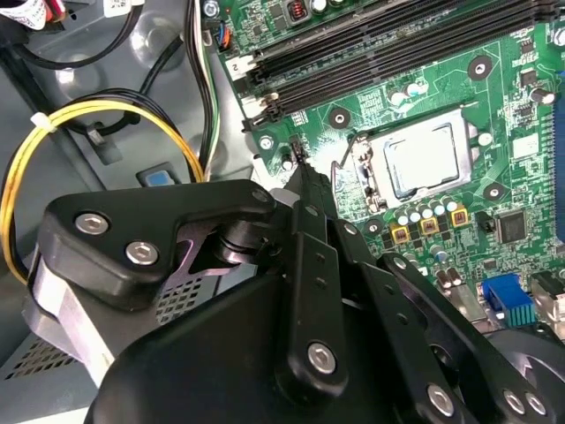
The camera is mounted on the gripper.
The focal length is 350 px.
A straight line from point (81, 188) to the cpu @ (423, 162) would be 0.204 m long.
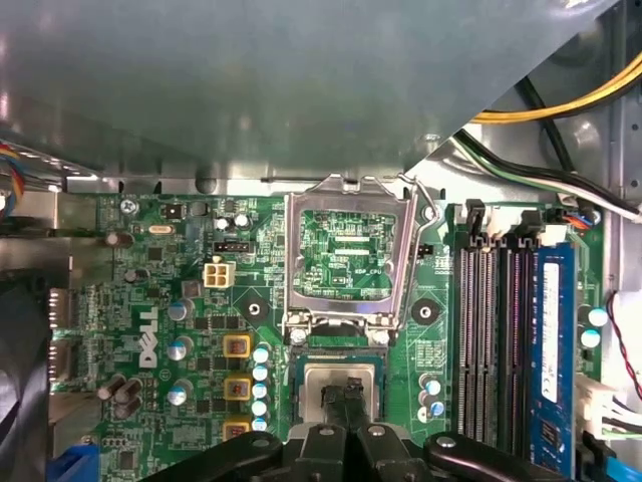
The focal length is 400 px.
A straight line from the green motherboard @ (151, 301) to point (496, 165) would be 0.161 m long.
